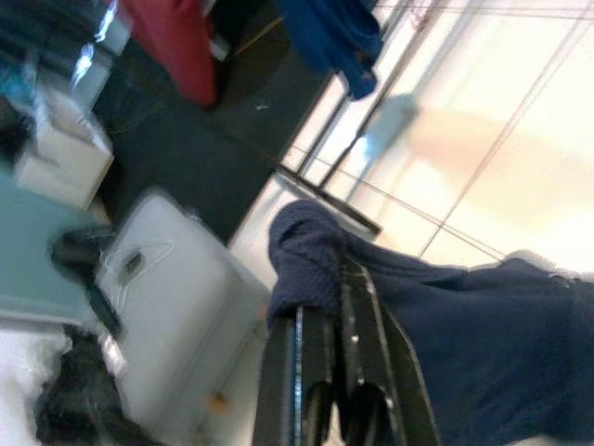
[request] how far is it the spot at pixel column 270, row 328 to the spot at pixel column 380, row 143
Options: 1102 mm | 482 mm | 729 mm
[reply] 1102 mm
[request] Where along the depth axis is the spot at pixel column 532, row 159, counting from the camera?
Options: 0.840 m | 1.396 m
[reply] 0.840 m
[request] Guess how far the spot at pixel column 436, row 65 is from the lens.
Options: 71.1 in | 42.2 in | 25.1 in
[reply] 42.2 in
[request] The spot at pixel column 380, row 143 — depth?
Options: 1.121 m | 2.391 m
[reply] 1.121 m
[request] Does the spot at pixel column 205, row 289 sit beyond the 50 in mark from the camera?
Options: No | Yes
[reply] No
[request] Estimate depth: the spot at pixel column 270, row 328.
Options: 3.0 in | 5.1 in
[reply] 3.0 in
